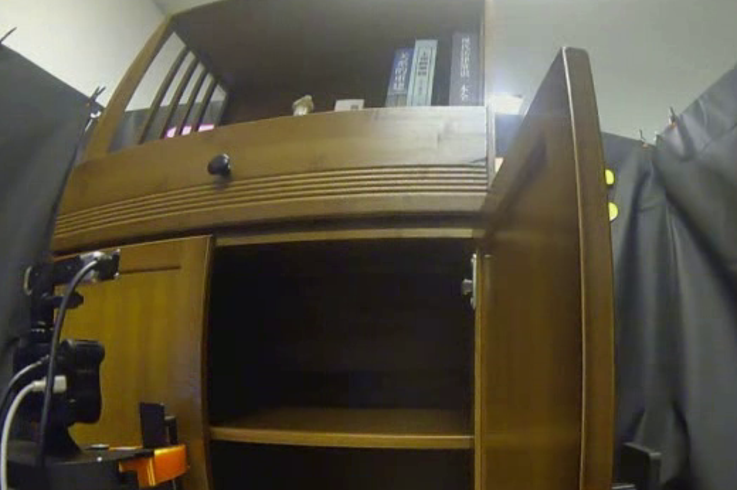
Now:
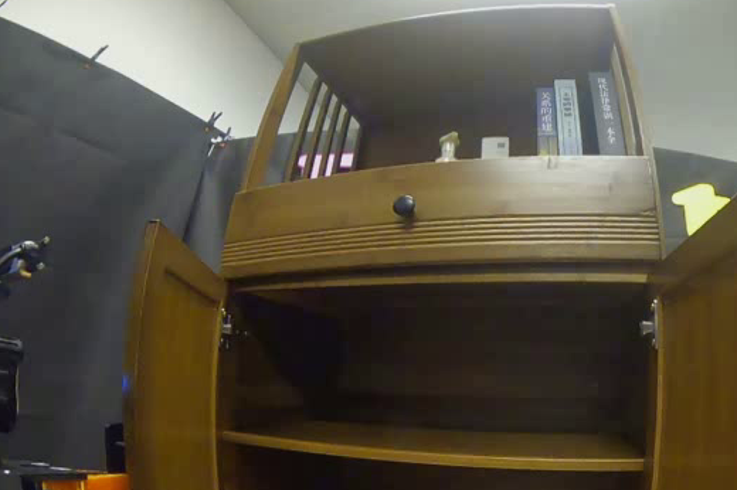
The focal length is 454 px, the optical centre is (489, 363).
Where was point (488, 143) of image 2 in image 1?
[342, 106]
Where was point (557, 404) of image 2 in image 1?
[405, 379]
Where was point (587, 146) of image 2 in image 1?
[435, 103]
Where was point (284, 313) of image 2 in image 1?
hidden
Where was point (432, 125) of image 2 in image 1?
[292, 91]
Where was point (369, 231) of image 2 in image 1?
[185, 193]
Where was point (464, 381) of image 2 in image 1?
[307, 357]
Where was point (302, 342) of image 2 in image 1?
hidden
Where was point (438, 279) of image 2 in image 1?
[247, 241]
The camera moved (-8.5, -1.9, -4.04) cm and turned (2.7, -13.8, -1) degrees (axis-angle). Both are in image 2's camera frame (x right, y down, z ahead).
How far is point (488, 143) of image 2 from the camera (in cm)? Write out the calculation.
Same point in image 1: (342, 106)
Lens distortion: too large to triangulate
Depth ~ 77.3 cm
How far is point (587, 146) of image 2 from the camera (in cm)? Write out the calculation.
Same point in image 1: (435, 103)
Lens distortion: too large to triangulate
Depth ~ 65.0 cm
